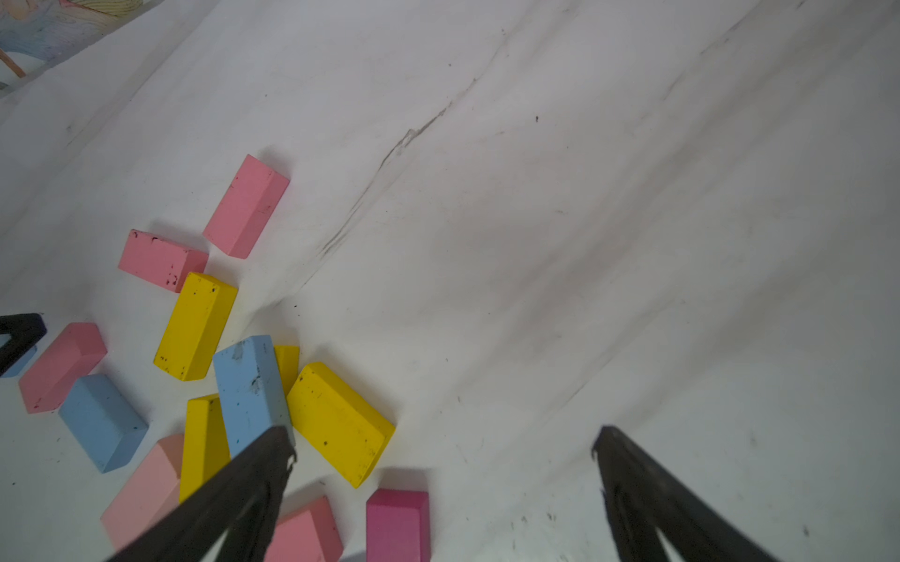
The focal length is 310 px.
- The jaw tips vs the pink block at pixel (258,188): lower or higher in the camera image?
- Lower.
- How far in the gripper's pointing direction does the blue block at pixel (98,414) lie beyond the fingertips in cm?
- 8.4 cm.
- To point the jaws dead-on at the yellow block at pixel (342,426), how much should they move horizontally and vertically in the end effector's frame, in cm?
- 5.3 cm to the left, 5.7 cm down.
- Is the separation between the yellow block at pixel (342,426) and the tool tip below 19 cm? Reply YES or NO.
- YES.
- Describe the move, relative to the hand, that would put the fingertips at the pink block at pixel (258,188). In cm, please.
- 12.1 cm to the left, 4.0 cm up, 14.4 cm forward.
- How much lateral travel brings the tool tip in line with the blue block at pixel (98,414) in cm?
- 23.0 cm to the left.
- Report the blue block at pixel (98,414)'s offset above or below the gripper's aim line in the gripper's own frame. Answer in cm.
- 8.8 cm down.
